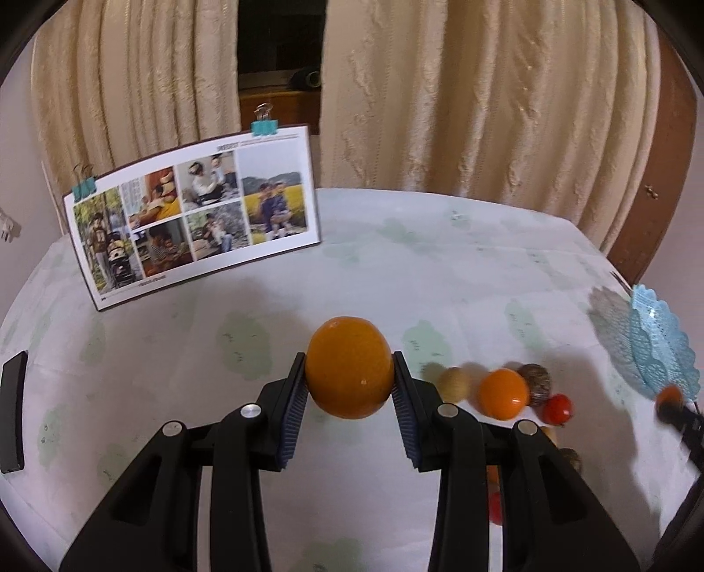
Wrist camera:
If the smooth orange fruit at (348, 358) were nudged slightly to the right in the image, would the gap between it and the red tomato at (558, 408) in the photo shrink?
(A) no
(B) yes
Answer: B
If the red tomato at (558, 408) were put where the smooth orange fruit at (348, 358) is and the smooth orange fruit at (348, 358) where the red tomato at (558, 408) is, would the smooth orange fruit at (348, 358) be moving away from the camera?
(A) no
(B) yes
Answer: B
If the smooth orange fruit at (348, 358) is tapped gently on its right side as the camera sees it, so it shifts a bit, are the red tomato at (558, 408) and the smooth orange fruit at (348, 358) closer together or further apart afterwards?
(A) further apart
(B) closer together
Answer: A
Would the red tomato at (558, 408) need a longer hook than the smooth orange fruit at (348, 358) to pull it in to the camera?
(A) no
(B) yes
Answer: B
